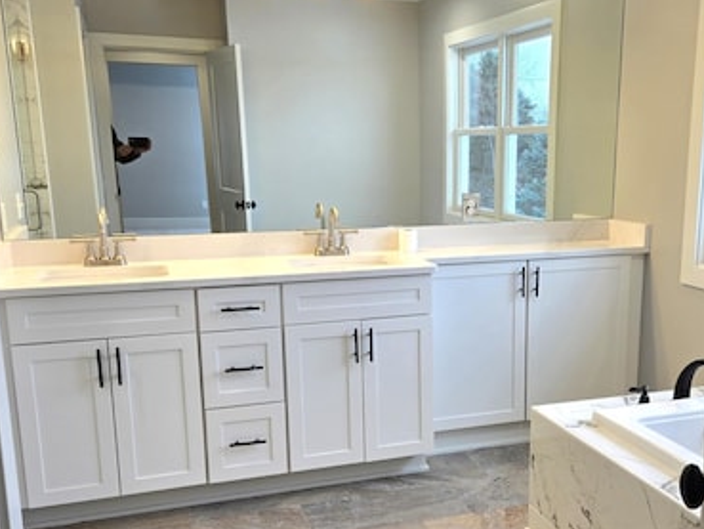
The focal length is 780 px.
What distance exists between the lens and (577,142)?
12.5 ft

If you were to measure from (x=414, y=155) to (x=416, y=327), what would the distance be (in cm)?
96

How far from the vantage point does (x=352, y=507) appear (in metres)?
3.04

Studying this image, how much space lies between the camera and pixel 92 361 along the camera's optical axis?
9.44 ft

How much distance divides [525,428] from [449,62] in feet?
5.91

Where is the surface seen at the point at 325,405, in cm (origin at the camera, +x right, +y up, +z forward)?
(-10, -57, 311)

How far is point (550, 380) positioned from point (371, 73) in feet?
5.47

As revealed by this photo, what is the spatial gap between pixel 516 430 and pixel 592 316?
2.18 feet

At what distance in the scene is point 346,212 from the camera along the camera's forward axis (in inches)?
143

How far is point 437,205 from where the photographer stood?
3806 mm

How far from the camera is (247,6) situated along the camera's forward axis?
136 inches

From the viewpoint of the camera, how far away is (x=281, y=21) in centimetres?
351

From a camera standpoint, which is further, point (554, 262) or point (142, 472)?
point (554, 262)

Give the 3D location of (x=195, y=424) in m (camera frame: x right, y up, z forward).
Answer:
(-0.59, -0.61, 2.99)

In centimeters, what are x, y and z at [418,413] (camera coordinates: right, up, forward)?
(28, -63, 323)

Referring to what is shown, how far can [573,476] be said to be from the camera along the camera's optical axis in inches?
95.9

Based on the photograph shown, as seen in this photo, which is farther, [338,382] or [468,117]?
[468,117]

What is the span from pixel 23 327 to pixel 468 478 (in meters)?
1.83

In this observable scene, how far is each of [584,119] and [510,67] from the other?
444 millimetres

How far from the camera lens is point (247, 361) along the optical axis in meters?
3.02

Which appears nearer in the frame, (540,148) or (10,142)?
(10,142)
